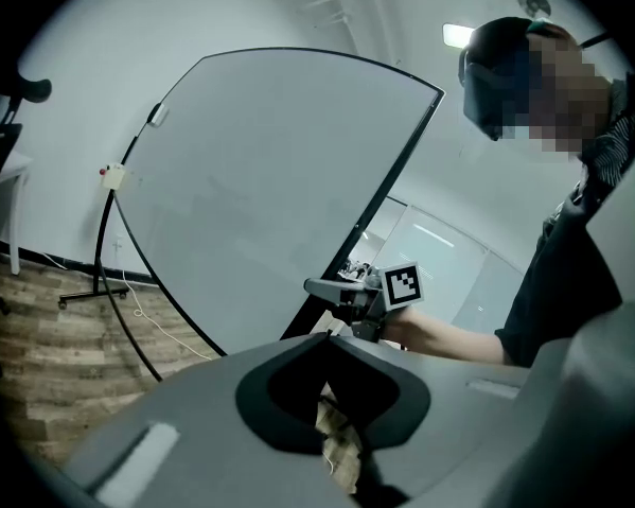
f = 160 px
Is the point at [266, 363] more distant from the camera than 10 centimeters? No
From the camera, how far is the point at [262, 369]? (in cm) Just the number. 6.3
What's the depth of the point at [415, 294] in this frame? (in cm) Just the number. 20.9
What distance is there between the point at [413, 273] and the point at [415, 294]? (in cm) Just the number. 3.2
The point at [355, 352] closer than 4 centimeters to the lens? No
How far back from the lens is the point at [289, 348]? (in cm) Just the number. 8.4
